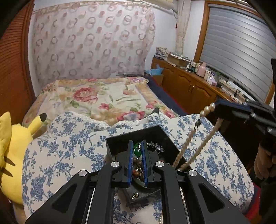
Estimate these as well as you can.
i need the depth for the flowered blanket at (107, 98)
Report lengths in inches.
36.2
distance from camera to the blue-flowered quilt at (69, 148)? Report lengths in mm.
216
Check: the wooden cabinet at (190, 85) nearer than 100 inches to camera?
Yes.
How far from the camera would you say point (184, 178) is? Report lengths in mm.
66
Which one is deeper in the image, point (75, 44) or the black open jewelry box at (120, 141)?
point (75, 44)
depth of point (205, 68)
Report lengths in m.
1.266
